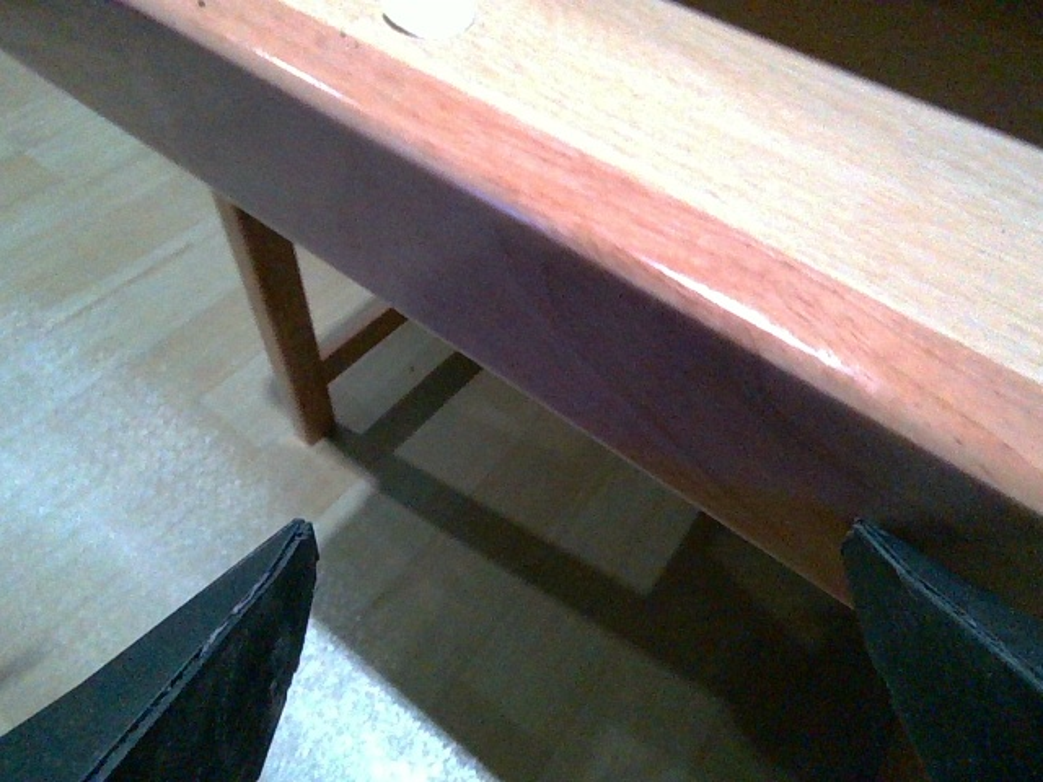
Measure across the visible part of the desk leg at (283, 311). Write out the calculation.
True size: about 5.7 cm
Opposite edges: (256, 321), (307, 304)
Size in pixels = sqrt((307 - 256)^2 + (321 - 304)^2) = 54 px
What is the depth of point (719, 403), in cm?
10.2
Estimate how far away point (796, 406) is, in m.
0.093
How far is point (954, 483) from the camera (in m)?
0.086
